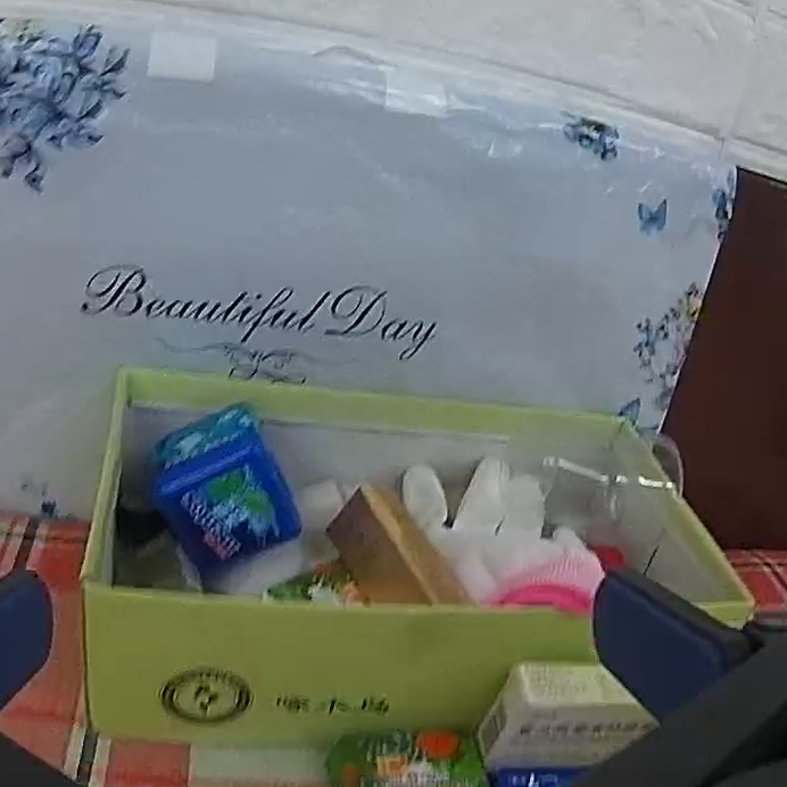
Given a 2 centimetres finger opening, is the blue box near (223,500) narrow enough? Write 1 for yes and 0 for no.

0

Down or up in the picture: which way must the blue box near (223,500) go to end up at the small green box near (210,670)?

Down

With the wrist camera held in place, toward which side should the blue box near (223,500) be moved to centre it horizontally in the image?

Right

